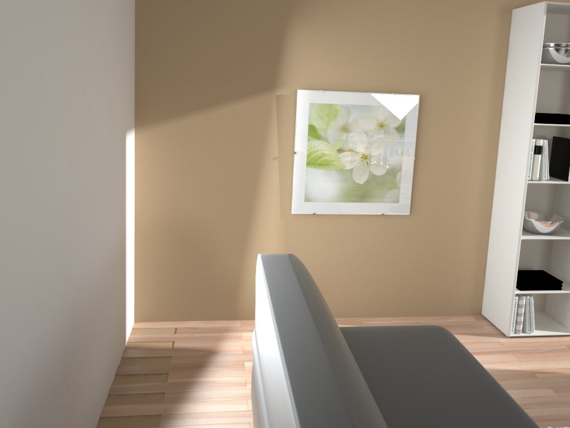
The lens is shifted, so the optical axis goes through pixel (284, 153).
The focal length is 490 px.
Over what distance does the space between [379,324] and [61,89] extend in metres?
2.60

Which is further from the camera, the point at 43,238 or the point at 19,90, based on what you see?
the point at 43,238

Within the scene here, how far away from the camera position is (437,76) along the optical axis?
326cm

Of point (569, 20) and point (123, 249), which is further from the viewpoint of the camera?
point (569, 20)

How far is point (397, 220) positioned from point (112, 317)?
190 cm

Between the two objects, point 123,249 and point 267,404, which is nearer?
point 267,404

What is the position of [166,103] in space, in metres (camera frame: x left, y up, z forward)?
(0.74, 0.31, 3.06)

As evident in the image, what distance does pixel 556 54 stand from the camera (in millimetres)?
3057

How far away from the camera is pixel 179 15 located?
300 centimetres

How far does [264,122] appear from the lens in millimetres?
3155

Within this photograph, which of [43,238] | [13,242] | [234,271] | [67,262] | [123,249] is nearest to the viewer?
[13,242]

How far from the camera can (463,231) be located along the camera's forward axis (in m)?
3.44

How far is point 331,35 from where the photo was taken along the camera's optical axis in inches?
123

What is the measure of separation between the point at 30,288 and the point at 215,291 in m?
1.95

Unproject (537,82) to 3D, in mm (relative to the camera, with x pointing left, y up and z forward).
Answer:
(-1552, 436, 3005)

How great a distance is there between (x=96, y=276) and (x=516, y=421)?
1.75 metres

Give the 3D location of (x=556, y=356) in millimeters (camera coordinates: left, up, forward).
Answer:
(-1678, -1255, 3023)

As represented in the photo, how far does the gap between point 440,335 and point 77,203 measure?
168 centimetres

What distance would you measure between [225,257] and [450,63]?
1.97 m

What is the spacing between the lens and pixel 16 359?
51.9 inches

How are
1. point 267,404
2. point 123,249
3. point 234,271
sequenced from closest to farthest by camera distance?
1. point 267,404
2. point 123,249
3. point 234,271

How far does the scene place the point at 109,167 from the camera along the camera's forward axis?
7.84ft

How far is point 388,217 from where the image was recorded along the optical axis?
3.35 m
